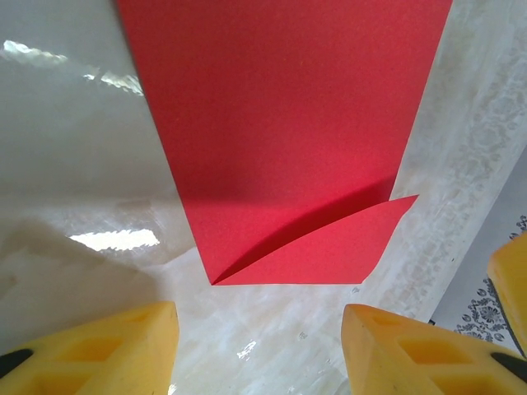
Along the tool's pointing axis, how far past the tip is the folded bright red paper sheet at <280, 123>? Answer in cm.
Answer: About 2.5 centimetres along the axis.
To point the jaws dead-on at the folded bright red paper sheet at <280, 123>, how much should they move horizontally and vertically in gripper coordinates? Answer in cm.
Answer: Move 0.5 centimetres right and 5.0 centimetres up.
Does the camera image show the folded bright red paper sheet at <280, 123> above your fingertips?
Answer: Yes.
